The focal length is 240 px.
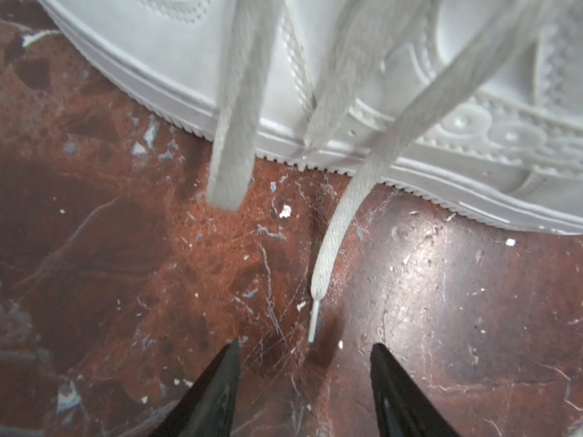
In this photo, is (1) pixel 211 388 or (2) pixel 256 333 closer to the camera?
(1) pixel 211 388

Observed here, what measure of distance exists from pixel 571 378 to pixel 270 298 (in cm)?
15.7

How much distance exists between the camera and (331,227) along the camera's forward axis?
4.42 inches

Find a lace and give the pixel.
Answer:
(335, 227)

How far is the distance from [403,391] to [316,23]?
0.309 feet

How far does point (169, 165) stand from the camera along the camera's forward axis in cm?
11.8

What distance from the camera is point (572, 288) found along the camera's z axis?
11.7cm

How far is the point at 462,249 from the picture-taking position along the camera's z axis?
11.8cm

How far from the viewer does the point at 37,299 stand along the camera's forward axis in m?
0.116

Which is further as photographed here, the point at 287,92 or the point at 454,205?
the point at 454,205

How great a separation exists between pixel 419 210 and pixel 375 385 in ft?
0.246

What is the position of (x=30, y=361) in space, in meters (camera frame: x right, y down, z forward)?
(-0.115, 0.059, 0.115)

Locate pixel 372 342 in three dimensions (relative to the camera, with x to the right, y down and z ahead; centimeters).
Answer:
(3.9, 5.6, 11.6)

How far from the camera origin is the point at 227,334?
11.6 centimetres

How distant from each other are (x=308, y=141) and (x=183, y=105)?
50 millimetres

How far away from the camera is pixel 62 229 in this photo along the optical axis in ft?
0.384

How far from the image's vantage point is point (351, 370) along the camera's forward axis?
116 millimetres
